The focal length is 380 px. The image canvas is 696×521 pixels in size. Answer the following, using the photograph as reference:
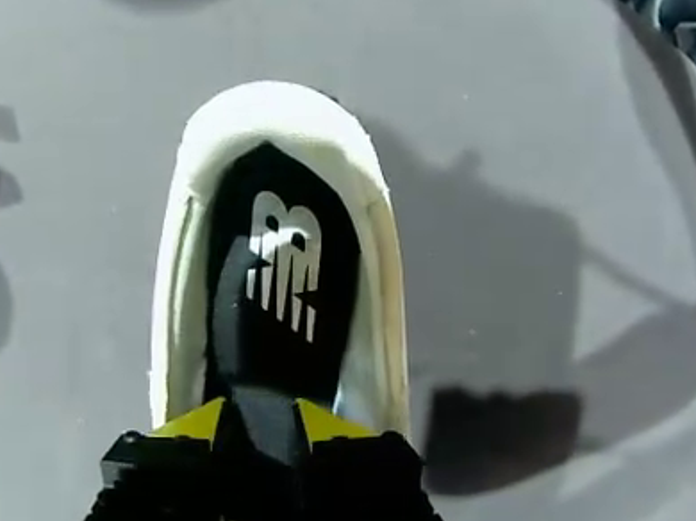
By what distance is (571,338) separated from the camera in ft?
0.71

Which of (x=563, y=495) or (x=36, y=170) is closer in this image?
(x=36, y=170)

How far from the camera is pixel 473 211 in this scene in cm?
20.4

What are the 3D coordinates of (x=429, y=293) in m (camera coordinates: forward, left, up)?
(0.203, -0.045, -0.018)

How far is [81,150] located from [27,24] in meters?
0.14

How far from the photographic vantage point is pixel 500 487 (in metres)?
0.22

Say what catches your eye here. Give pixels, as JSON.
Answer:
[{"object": "black insole", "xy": [282, 268]}]

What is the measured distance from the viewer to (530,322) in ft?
0.69

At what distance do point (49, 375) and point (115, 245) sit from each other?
102 mm

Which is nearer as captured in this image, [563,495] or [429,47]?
[429,47]

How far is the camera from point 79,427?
180 mm

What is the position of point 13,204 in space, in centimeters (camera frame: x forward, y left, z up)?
(17.0, 21.1, 3.8)

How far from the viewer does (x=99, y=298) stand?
18.1cm

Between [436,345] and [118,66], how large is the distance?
0.819 feet

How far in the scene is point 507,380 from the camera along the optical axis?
212 mm

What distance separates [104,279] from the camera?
0.18m

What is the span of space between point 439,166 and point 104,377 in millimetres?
229

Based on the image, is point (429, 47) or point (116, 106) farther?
point (429, 47)
